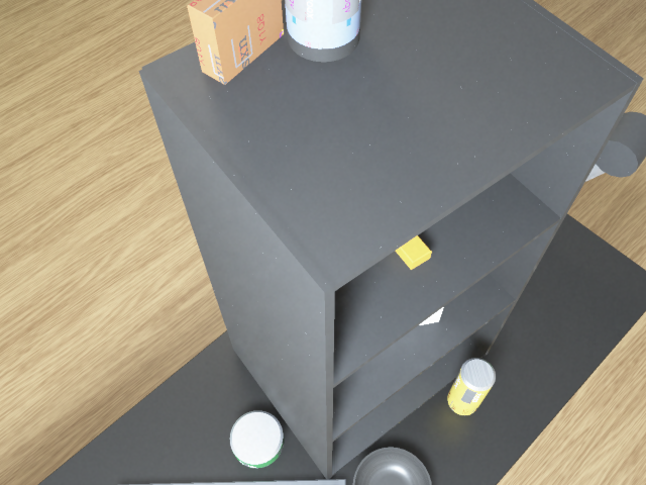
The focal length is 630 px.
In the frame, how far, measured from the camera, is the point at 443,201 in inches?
19.32

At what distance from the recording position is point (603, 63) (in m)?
0.570

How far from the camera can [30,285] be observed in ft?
7.082

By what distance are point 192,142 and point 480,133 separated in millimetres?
245

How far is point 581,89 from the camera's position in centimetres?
55.3

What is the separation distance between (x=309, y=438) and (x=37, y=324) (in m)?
1.480

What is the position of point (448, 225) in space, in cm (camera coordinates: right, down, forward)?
(14.7, -1.9, 73.5)

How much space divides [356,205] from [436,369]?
67.3 cm

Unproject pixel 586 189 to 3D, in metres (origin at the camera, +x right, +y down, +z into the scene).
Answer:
(0.988, -0.198, 2.350)

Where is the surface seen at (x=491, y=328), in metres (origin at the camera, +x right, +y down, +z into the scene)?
(0.276, 0.142, 1.034)

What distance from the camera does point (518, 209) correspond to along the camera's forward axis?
2.447 ft

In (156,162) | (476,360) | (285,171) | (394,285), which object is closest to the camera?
(285,171)

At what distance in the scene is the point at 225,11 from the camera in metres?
0.506

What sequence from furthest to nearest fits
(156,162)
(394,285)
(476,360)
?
1. (156,162)
2. (476,360)
3. (394,285)

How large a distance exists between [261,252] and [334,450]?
58.4 cm

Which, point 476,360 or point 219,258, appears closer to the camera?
point 219,258

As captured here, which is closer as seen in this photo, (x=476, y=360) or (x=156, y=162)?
(x=476, y=360)

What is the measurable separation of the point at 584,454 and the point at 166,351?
1314 millimetres

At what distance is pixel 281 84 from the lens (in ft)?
1.832

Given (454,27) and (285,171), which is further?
(454,27)

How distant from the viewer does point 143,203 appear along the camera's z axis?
233.3cm

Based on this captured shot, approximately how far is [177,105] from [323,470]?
65.1 centimetres

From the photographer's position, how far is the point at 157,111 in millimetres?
592
